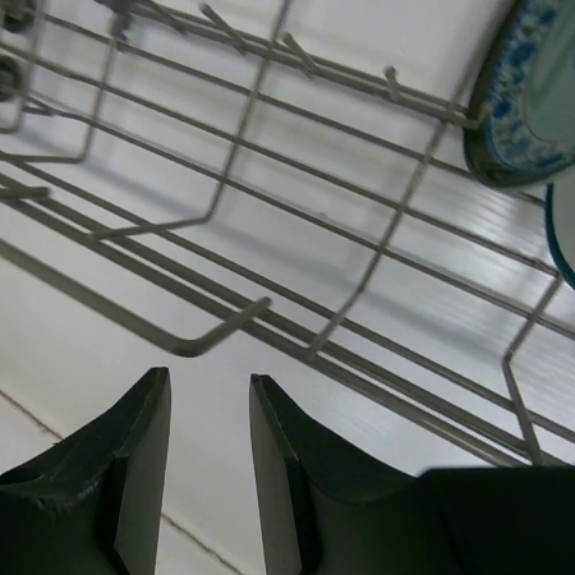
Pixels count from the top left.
Measured along the approach axis, the fingertips are short of the blue-green patterned plate located at (x=551, y=90) by 12.8cm.
For alignment with the blue-green patterned plate located at (x=551, y=90), the direction of travel is right.
